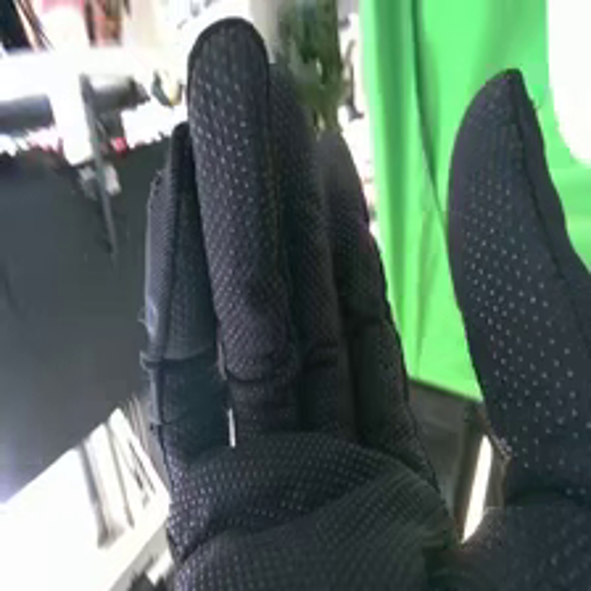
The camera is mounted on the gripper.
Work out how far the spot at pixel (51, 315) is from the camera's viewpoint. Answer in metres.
0.648 metres

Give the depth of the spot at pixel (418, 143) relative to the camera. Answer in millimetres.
1364 millimetres

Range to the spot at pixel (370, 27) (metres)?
1.343 metres

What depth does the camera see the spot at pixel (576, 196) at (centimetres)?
106.0 centimetres

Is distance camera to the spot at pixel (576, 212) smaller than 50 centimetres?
Nope

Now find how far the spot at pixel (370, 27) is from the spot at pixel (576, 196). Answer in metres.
0.872 metres

